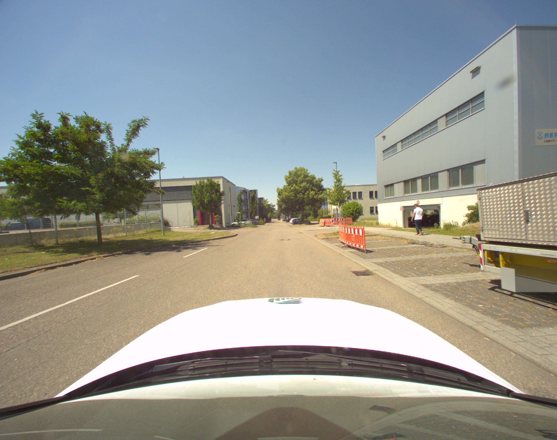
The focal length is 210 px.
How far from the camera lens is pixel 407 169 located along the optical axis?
2372cm

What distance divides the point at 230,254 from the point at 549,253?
959 centimetres

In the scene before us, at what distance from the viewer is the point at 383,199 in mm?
29549

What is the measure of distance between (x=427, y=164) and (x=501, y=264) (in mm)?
20474

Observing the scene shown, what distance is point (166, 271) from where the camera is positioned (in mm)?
6882

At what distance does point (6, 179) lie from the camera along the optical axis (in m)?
8.36

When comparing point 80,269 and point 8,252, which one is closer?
point 80,269

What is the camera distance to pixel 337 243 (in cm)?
1225

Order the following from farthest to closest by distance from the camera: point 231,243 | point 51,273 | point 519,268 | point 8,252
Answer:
point 231,243, point 8,252, point 51,273, point 519,268

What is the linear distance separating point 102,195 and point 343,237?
12675 millimetres

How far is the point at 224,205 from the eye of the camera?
3992 centimetres

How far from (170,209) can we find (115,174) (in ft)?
105

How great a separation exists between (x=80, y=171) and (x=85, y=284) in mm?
8631

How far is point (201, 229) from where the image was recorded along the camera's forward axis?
36515 mm

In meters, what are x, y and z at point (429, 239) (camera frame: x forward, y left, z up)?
(10.54, -7.42, -1.03)

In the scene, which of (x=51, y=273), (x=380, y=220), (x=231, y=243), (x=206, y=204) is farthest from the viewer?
(x=206, y=204)

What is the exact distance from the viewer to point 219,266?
7342 millimetres

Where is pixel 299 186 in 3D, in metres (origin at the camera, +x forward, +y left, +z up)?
(39.96, -3.17, 6.18)

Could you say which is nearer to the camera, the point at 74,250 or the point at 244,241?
the point at 74,250

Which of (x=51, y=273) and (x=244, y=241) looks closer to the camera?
(x=51, y=273)

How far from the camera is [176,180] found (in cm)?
3941

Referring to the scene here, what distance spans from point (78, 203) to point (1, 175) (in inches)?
117

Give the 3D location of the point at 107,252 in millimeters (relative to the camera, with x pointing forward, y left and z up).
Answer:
(10537, 8842, -1661)
